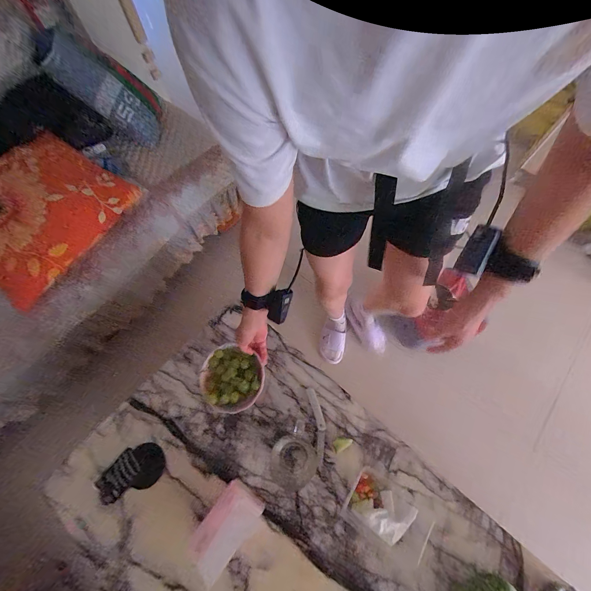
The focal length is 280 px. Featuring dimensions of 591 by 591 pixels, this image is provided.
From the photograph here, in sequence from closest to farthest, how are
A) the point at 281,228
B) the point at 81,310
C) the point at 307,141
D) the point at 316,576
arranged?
1. the point at 307,141
2. the point at 281,228
3. the point at 316,576
4. the point at 81,310

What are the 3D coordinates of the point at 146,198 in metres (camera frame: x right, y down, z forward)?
(-0.573, -0.372, 1.084)

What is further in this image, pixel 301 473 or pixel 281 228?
pixel 301 473

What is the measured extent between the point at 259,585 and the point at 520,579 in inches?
21.28

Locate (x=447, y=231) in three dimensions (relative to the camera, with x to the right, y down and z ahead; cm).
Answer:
(31.0, -13.1, 57.5)

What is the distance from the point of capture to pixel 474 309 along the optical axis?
1.411 feet

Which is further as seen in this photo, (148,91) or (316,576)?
(148,91)

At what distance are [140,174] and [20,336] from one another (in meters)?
0.683

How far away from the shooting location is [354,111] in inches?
9.75

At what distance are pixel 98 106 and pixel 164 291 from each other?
75.7 centimetres

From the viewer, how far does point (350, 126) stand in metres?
0.266

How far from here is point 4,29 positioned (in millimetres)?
1087

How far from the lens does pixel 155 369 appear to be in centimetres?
139.9

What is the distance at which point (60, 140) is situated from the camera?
1.118m

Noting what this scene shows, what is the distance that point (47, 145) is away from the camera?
3.436 ft

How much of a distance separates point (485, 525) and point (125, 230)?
1321mm

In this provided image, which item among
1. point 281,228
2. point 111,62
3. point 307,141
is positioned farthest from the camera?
point 111,62

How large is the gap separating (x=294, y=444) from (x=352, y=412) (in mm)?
160

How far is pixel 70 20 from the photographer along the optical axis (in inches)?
45.52

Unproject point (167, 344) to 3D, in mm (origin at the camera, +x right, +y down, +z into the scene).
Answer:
(-641, 246, 1410)

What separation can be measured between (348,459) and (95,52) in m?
1.786

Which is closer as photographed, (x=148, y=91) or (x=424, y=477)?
(x=424, y=477)

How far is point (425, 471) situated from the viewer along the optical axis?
66.4 centimetres
